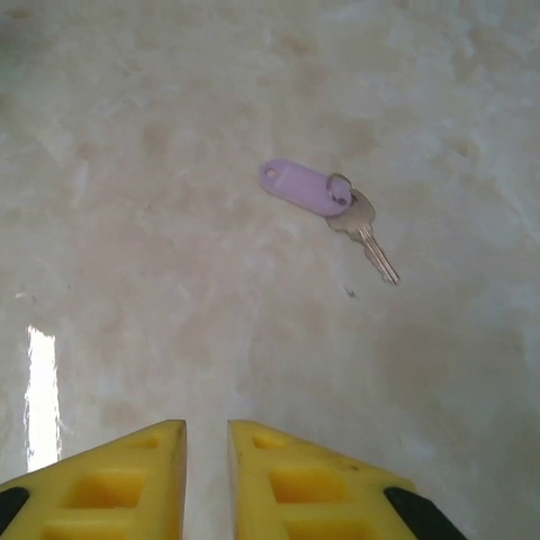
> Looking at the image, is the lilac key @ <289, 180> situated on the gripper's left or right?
From what I can see, right.
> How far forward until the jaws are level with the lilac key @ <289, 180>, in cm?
Approximately 15.7 cm.
